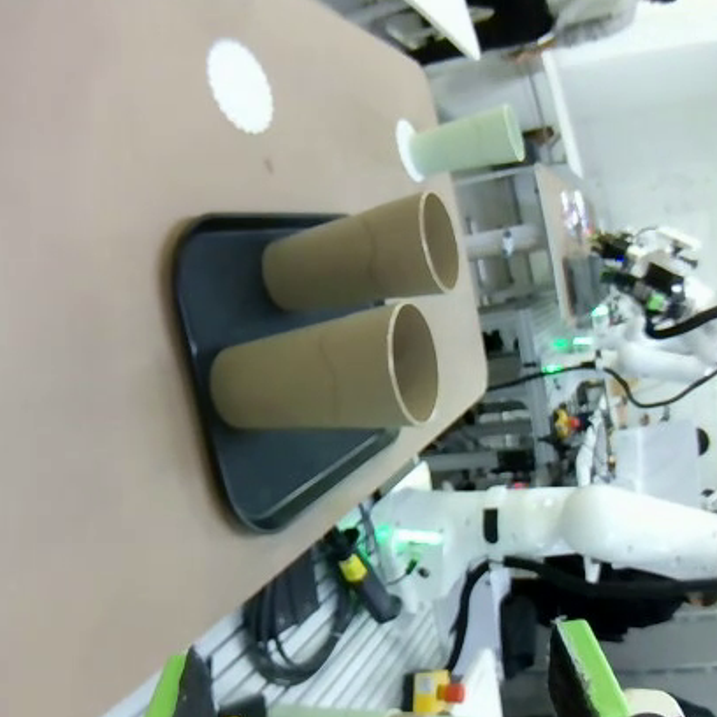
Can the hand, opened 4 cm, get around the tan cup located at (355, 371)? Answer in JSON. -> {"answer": false}
